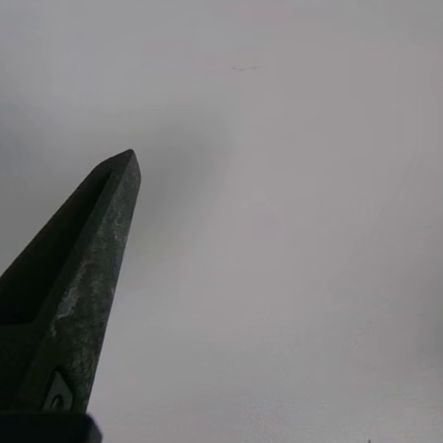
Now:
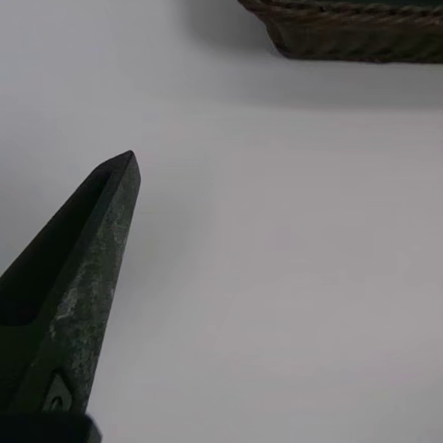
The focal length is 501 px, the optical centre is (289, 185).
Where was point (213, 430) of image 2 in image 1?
[172, 286]
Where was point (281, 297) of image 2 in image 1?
[238, 127]
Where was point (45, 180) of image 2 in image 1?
out of view
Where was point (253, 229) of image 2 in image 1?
[196, 48]
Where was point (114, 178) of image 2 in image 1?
on the gripper
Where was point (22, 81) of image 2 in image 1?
out of view
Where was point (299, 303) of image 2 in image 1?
[261, 134]
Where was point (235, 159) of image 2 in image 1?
out of view
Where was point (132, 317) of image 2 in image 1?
[55, 167]
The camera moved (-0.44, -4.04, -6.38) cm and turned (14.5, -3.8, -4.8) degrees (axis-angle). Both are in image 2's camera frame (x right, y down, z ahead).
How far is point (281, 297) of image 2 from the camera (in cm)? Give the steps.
Same point in image 1: (238, 127)
Lens distortion: small
Corrected for the turn = (238, 127) rotated by (-14.5, 3.8, 4.8) degrees = (271, 252)
Disparity in y = 252 − 297 = -45 px
Pixels from centre = 252 − 185 = 67 px
Depth = (focal length × move down − pixels from centre × move ahead) ÷ disparity = (501 × (-4.04) − 67 × (-6.38)) ÷ (-45) = (-2024.04 − (-427.46)) ÷ (-45) = -1596.58 ÷ (-45) = 35.5 cm
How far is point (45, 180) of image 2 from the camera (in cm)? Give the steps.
Same point in image 1: out of view, so can't triangulate
Depth ≈ 37.8 cm
